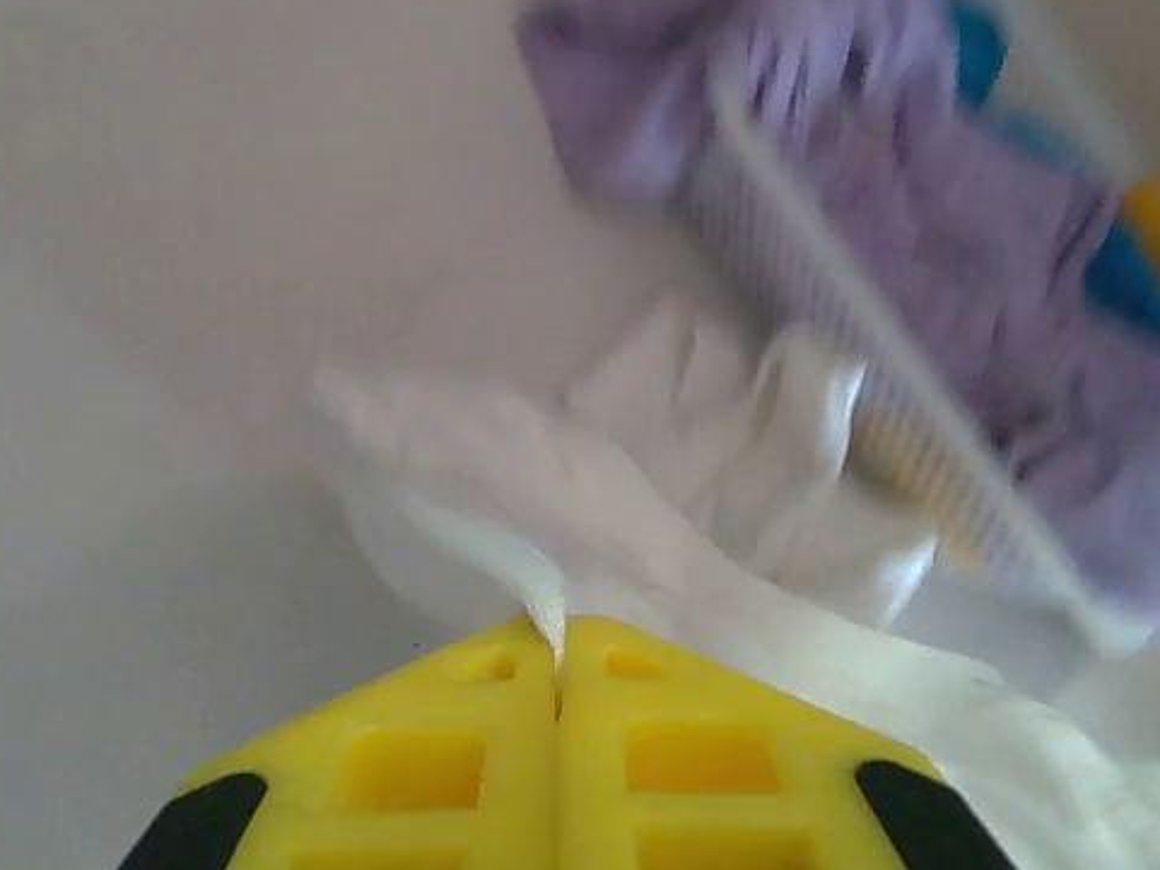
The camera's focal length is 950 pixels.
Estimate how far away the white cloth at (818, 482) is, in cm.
53.2
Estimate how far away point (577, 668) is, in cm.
7.9
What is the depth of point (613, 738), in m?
0.068
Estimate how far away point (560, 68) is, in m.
0.485
